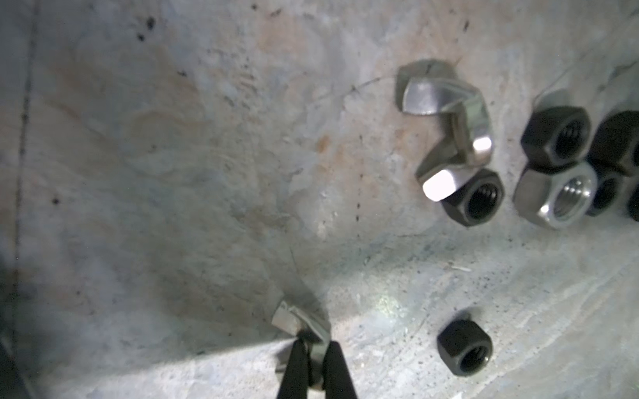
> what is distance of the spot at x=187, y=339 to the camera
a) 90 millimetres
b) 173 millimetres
a) 90 millimetres
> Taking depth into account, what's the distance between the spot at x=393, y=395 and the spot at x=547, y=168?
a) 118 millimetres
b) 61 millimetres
a) 118 millimetres
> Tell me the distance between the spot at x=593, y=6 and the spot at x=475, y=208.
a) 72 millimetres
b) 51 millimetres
a) 72 millimetres
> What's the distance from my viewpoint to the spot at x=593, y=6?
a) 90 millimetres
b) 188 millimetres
a) 90 millimetres
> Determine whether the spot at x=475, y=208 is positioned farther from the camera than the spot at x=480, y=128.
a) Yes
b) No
a) Yes
